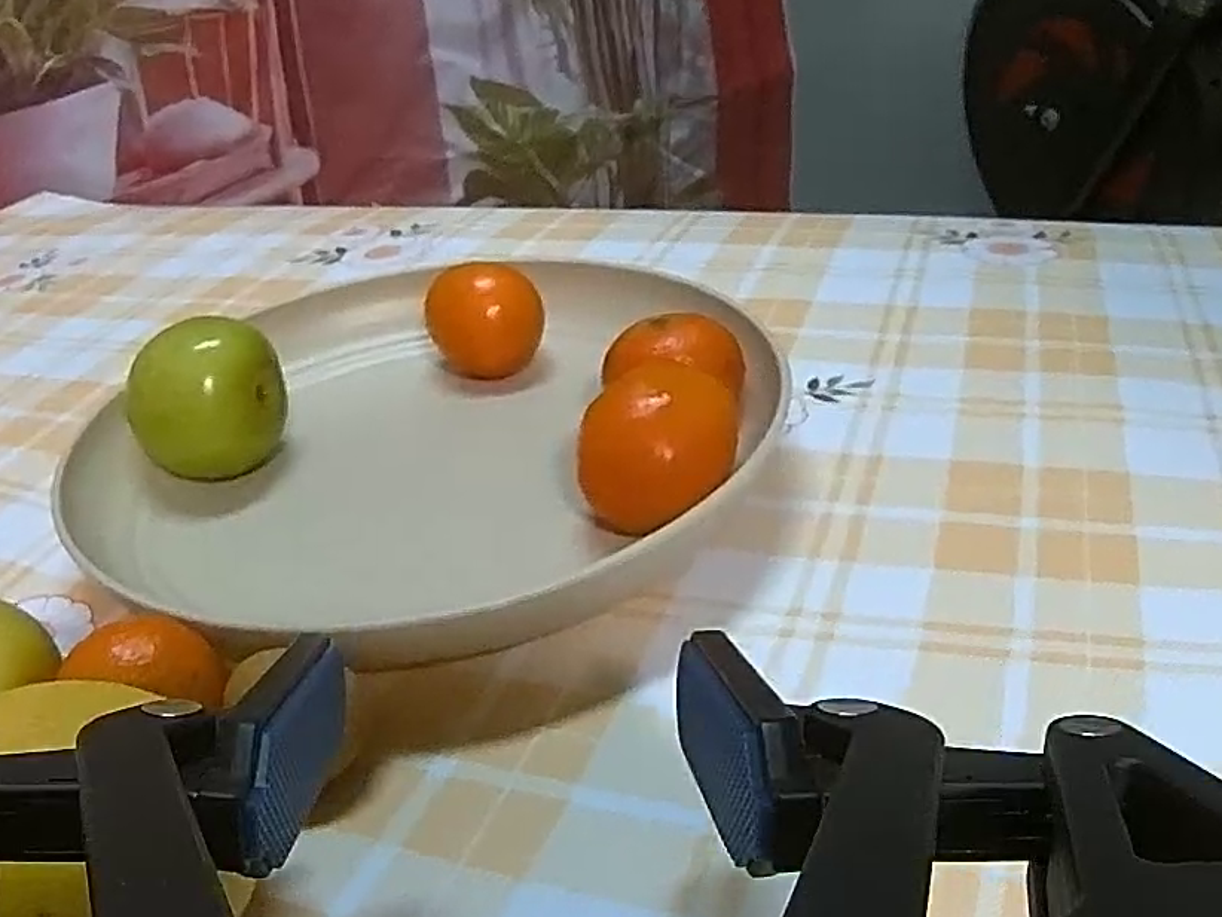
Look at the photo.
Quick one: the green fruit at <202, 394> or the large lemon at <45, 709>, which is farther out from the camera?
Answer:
The green fruit.
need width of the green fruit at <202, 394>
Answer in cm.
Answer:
5 cm.
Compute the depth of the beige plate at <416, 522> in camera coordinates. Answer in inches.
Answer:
11 in.
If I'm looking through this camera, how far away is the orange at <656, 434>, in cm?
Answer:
25 cm.
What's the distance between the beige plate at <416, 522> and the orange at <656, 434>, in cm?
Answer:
7 cm.
